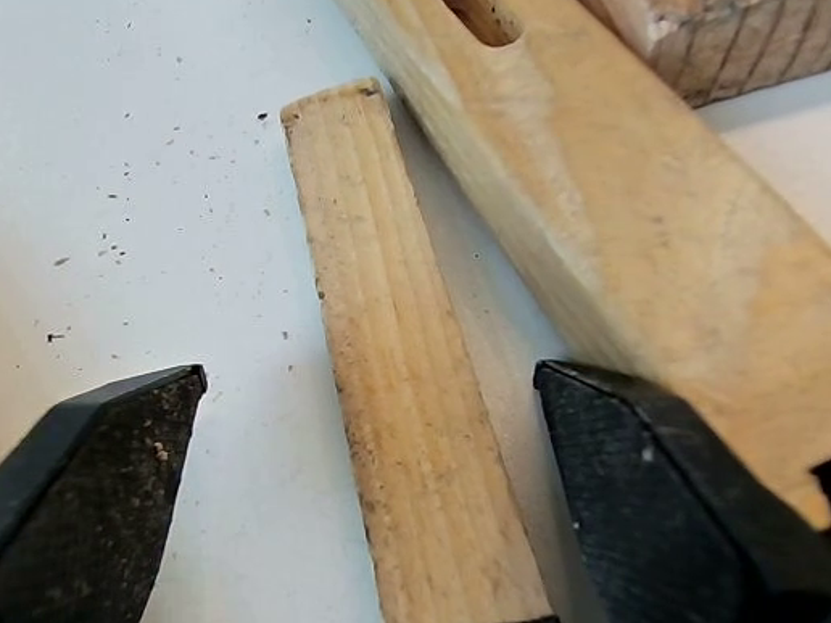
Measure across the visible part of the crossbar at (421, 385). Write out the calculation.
Real span ≈ 2.5 cm
Edges: (341, 404), (474, 373)
Apparent span = sqrt((474 - 341)^2 + (404 - 373)^2) = 137 px
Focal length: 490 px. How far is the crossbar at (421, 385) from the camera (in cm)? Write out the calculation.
Distance from the camera = focal length * real span / apparent span = 490 * 2.5 / 137 = 8.9 cm
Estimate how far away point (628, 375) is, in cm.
7.5
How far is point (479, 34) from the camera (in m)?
0.108
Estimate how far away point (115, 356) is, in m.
0.108
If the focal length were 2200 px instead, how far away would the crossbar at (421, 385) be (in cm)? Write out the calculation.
Distance from the camera = focal length * real span / apparent span = 2200 * 2.5 / 137 = 40.1 cm
